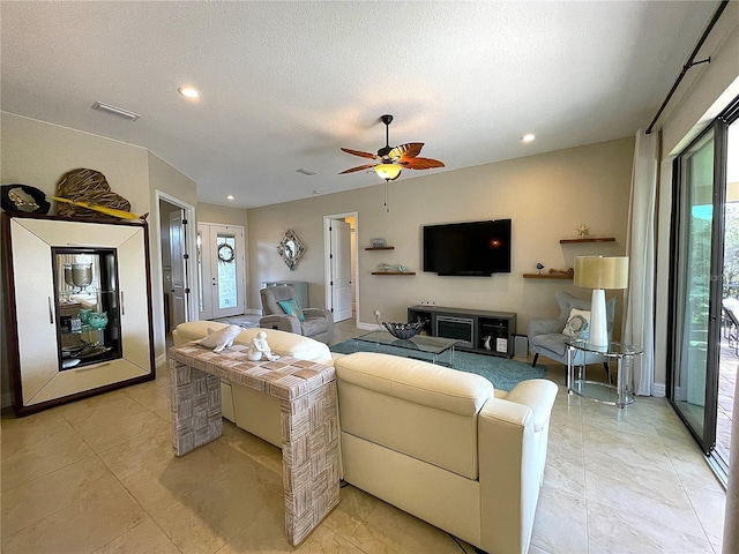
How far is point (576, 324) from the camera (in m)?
3.277
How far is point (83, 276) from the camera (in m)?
3.021
